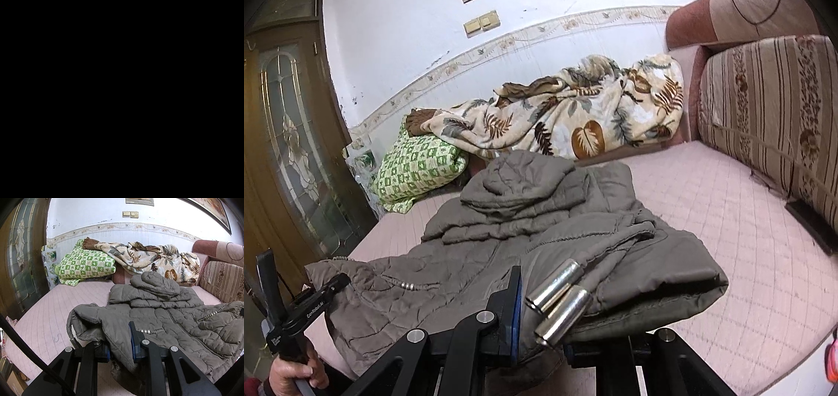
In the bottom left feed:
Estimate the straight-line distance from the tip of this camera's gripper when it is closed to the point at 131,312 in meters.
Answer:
0.214

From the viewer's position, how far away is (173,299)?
392mm

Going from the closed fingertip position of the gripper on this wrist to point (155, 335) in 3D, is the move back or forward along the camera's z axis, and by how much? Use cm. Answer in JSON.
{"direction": "forward", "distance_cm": 11.4}

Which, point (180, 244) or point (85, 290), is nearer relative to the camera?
point (85, 290)

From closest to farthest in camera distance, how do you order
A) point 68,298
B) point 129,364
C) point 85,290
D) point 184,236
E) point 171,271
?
point 129,364 < point 68,298 < point 85,290 < point 171,271 < point 184,236

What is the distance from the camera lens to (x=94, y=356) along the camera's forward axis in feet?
0.202

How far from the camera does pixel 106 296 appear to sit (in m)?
0.531

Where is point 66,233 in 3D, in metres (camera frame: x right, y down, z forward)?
(-0.663, -0.804, 0.772)

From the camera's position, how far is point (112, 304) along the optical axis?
39.4cm

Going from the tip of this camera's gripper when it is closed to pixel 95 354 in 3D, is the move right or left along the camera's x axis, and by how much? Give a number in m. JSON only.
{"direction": "left", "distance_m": 0.021}

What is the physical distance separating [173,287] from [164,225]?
869 millimetres

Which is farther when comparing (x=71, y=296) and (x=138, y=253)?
(x=138, y=253)

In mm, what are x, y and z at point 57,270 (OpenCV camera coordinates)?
(-557, -257, 652)

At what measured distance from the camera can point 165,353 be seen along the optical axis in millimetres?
61

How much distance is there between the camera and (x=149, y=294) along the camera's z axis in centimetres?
39.8

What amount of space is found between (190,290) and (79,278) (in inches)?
31.67

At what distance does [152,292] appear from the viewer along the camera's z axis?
15.81 inches

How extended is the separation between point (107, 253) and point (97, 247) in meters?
0.119

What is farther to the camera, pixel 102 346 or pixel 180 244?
pixel 180 244

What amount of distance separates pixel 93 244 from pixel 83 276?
311mm

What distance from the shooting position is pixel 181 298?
39.3 cm

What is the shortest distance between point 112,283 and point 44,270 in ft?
2.674

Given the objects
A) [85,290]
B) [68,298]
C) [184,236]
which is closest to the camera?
[68,298]

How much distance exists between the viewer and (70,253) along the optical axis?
0.693 metres

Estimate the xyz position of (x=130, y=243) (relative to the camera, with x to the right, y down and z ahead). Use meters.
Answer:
(0.083, -0.551, 0.799)

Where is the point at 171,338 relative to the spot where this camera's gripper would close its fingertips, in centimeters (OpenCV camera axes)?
(14.1, 7.2, 9.0)

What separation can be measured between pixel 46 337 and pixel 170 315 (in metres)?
0.470
